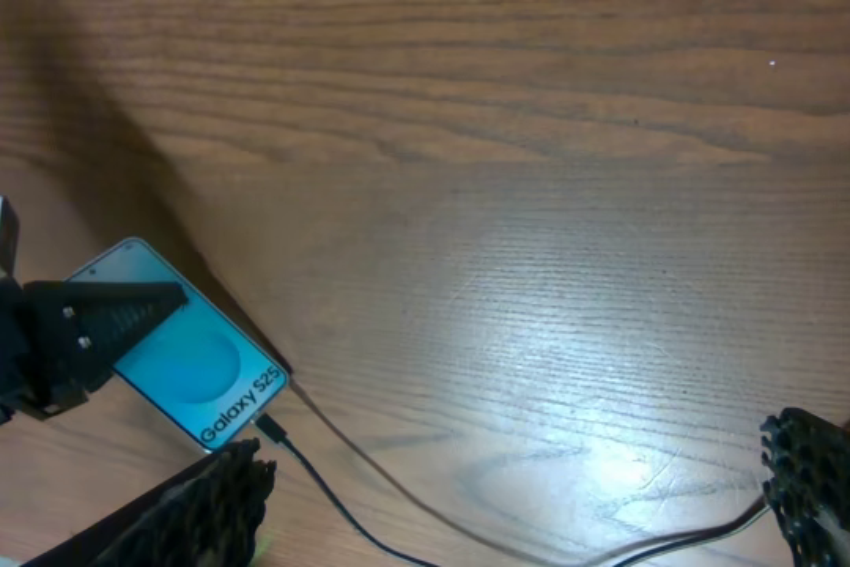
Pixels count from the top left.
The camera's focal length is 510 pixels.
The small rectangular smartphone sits 31.5 cm from the gripper's fingertips.
